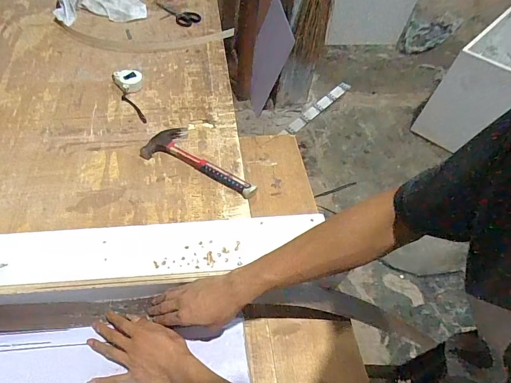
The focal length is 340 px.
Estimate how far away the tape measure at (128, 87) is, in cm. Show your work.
Edge pixels: (137, 70), (143, 123)
Actual size parallel to the image plane ≈ 14.1 cm
Size in pixels = sqrt((143 - 137)^2 + (123 - 70)^2) = 53 px
Depth = focal length * actual size / size in pixels = 340 * 14.1 / 53 = 90.5 cm
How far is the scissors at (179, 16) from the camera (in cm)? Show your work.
Edge pixels: (156, 5), (201, 17)
Actual size parallel to the image plane ≈ 15.8 cm
Size in pixels = sqrt((201 - 156)^2 + (17 - 5)^2) = 47 px
Depth = focal length * actual size / size in pixels = 340 * 15.8 / 47 = 114.3 cm
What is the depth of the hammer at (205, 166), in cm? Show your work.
Edge pixels: (142, 146), (255, 190)
Actual size parallel to the image plane ≈ 27.5 cm
Size in pixels = sqrt((255 - 142)^2 + (190 - 146)^2) = 121 px
Depth = focal length * actual size / size in pixels = 340 * 27.5 / 121 = 77.3 cm
